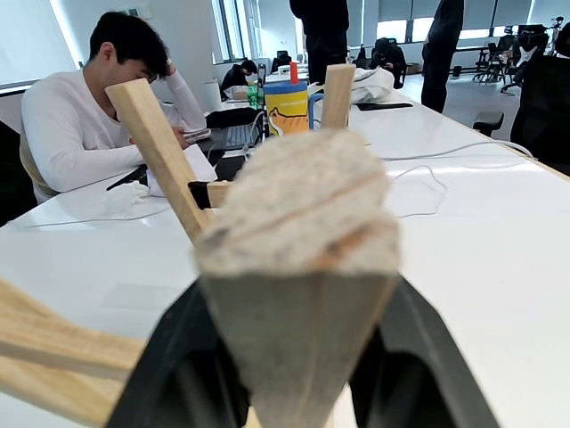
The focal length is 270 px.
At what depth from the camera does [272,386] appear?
0.064 meters

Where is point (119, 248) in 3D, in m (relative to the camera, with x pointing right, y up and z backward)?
(-0.284, -0.036, -0.452)

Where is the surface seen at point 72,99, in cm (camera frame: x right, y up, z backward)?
(-64.7, 37.8, -80.2)

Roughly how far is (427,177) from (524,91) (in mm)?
1090

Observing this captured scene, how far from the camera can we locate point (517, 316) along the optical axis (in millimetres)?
274

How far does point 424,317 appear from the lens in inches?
2.45

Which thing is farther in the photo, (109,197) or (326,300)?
(109,197)

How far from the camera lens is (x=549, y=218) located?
16.11 inches

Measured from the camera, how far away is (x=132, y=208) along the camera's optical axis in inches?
22.75

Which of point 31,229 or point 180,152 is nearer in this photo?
point 180,152

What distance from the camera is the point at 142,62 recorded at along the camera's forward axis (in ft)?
2.867

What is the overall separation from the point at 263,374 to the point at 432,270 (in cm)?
33.6

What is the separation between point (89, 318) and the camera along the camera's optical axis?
0.327 metres

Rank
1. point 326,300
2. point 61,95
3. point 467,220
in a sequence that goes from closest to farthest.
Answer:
point 326,300 → point 467,220 → point 61,95

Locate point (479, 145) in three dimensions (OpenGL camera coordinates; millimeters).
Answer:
(495, 210, -708)

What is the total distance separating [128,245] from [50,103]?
0.605 metres

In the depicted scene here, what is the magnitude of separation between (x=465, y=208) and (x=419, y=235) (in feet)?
0.402

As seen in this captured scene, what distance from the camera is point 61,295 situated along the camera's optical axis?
0.367 metres

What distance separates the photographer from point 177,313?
63 millimetres

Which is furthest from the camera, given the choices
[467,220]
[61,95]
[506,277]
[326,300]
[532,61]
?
[532,61]

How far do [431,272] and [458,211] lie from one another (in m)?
0.175

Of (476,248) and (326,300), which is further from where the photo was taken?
(476,248)

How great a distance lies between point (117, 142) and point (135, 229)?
2.064 ft
